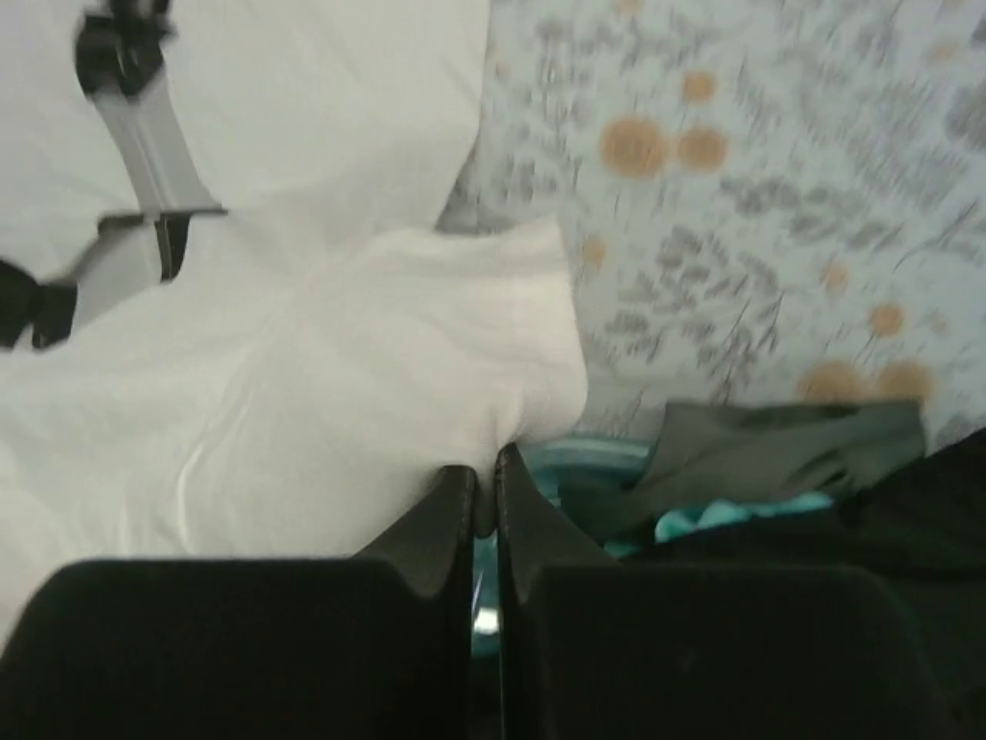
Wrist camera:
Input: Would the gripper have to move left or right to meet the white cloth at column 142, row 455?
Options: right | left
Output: left
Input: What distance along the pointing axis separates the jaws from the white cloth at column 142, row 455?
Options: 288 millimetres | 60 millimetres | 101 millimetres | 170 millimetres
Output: 101 millimetres
